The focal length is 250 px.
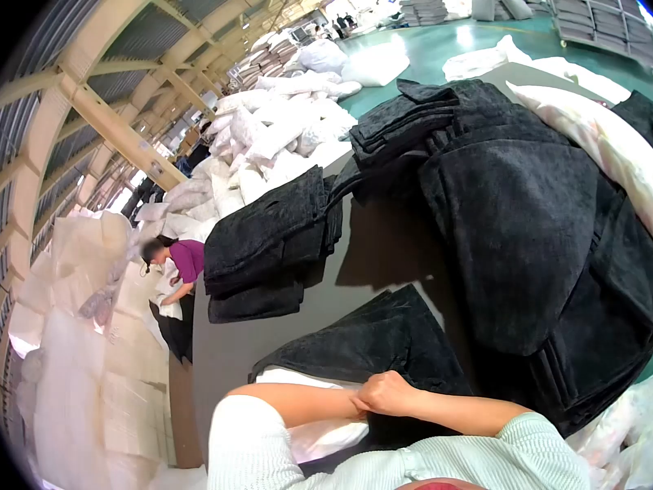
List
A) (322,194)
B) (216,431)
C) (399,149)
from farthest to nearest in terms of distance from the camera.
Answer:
(322,194) > (399,149) > (216,431)

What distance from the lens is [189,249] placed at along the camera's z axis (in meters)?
1.912

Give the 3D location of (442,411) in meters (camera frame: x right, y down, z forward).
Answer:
(0.172, 0.254, 0.292)

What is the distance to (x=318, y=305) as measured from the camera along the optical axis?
80.5 cm

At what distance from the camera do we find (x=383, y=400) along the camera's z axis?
32.9 cm

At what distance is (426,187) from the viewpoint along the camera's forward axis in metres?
0.474

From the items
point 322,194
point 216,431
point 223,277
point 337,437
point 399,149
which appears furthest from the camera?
point 223,277

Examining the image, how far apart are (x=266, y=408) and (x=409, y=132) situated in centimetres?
54.2

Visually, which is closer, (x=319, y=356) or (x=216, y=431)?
(x=216, y=431)

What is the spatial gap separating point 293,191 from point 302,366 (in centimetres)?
66.8

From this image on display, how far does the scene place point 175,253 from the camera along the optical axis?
5.892 feet

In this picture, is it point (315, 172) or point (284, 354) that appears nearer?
point (284, 354)

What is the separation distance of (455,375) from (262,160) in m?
2.656

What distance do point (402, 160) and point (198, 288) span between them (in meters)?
1.300

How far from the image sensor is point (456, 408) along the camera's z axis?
0.283m

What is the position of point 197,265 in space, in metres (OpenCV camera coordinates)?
(-1.111, 0.165, 1.949)

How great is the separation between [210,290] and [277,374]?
712 millimetres

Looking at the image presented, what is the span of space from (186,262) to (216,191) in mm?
1748

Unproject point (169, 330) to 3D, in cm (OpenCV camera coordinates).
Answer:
(-132.9, 69.1, 171.7)

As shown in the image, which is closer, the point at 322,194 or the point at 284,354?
the point at 284,354

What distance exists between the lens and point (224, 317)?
1007mm

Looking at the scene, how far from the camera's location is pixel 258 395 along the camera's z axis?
307 millimetres

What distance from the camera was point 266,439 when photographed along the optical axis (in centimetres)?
21.1
